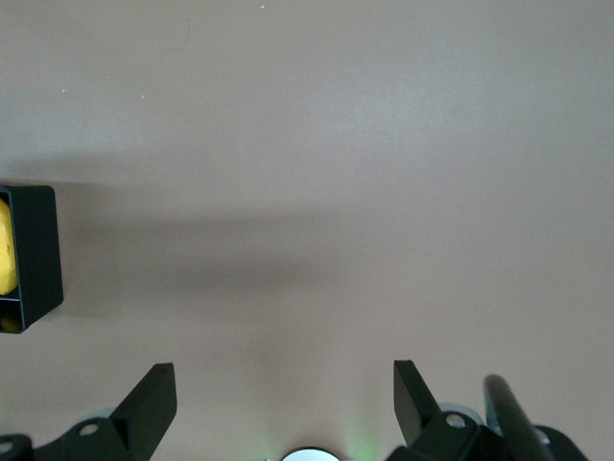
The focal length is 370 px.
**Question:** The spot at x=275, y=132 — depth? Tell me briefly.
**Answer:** Around 599 mm.

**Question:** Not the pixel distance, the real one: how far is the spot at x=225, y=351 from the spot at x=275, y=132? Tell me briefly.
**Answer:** 403 mm or so.

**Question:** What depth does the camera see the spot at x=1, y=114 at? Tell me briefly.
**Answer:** Looks like 627 mm.

